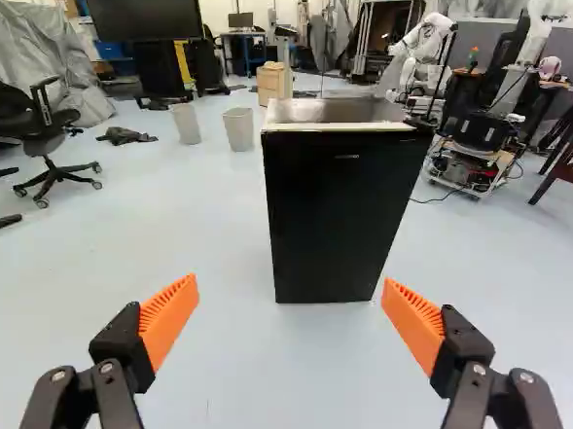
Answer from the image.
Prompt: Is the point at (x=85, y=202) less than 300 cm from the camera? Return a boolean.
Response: true

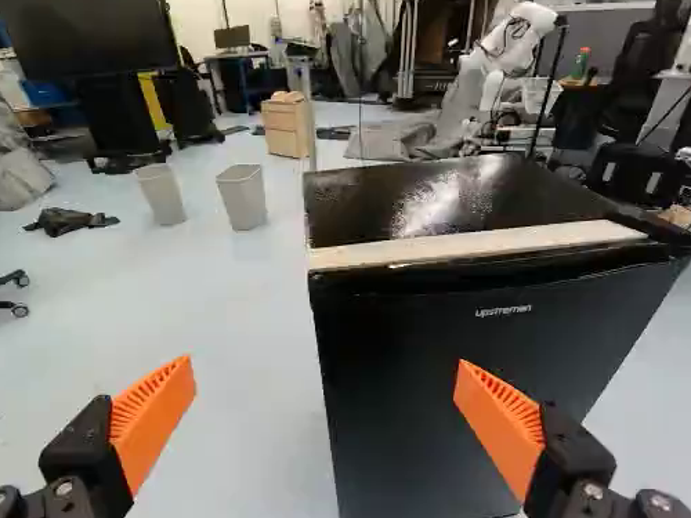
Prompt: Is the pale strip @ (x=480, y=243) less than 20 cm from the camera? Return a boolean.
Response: false

